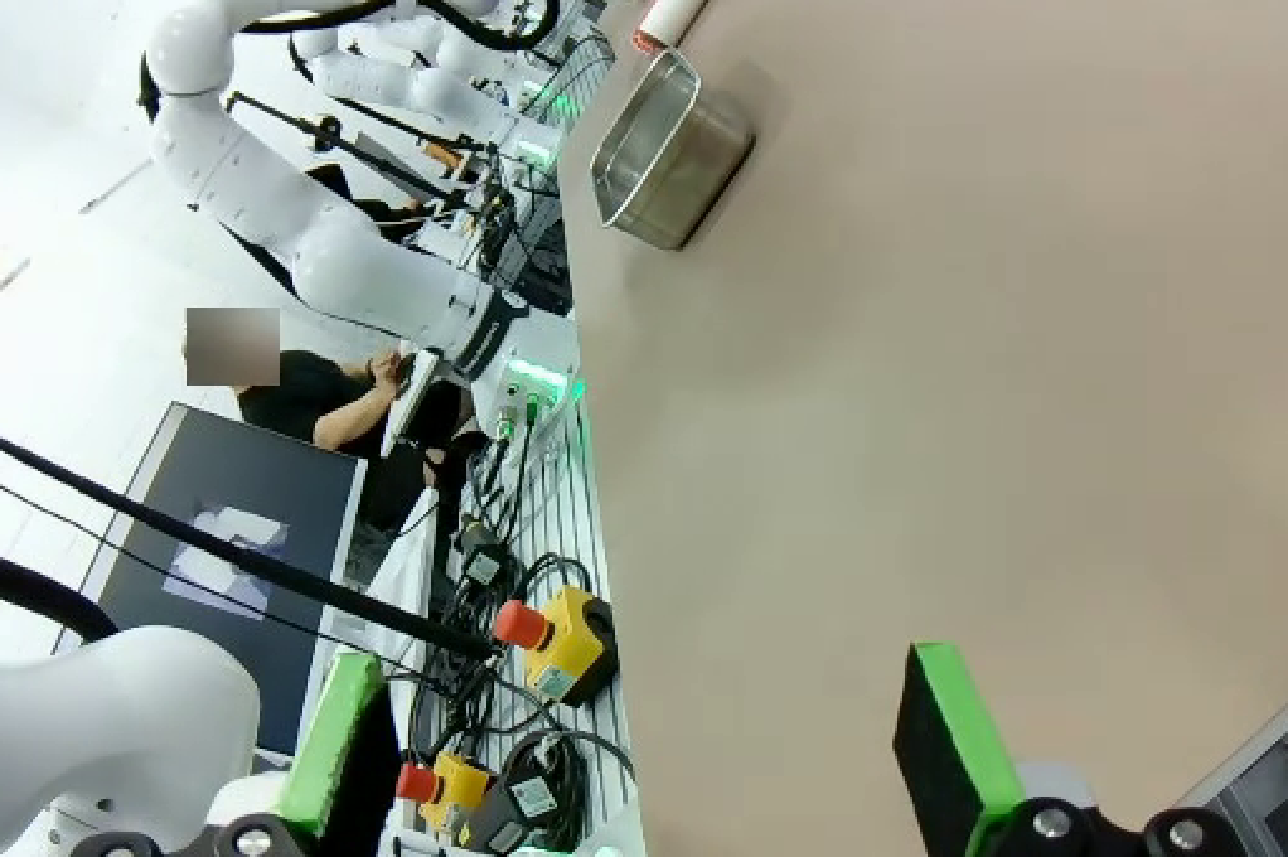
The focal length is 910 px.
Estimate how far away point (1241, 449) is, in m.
0.217
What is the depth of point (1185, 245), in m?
0.260
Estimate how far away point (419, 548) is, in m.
1.381
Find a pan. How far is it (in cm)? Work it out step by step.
Pixel: (669, 149)
Opposite edges: (623, 232), (711, 91)
Size in the image = sqrt((711 - 623)^2 + (232 - 91)^2) = 166 px
True size ≈ 11.7 cm
Depth = focal length * true size / size in the image = 910 * 11.7 / 166 = 64.1 cm
